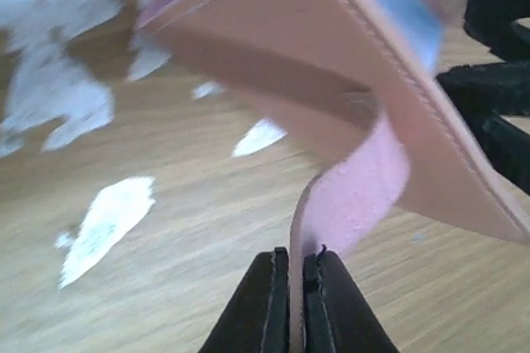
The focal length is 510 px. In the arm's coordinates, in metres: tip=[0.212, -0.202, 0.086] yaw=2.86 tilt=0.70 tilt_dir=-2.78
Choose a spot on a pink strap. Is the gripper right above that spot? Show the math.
Pink strap: pixel (354, 181)
Where the gripper would land: (162, 203)
Error right in the picture ≈ 0.016 m
Error up in the picture ≈ 0.017 m
Picture right, in the arm's axes = (cos(yaw), sin(yaw)) = (cos(2.86), sin(2.86)) = (-0.961, 0.278)
Picture up, in the arm's axes = (-sin(yaw), cos(yaw)) = (-0.278, -0.961)
Move = error right × picture right + error up × picture up = 0.016 × (-0.961, 0.278) + 0.017 × (-0.278, -0.961) = (-0.020, -0.012) m
Target = tip + move = (0.212, -0.202) + (-0.020, -0.012) = (0.192, -0.214) m
Length of the move = √((-0.020)² + (-0.012)²) = 0.023 m
Lined up (within 0.02 m)? 0.023 ≥ 0.02, so no
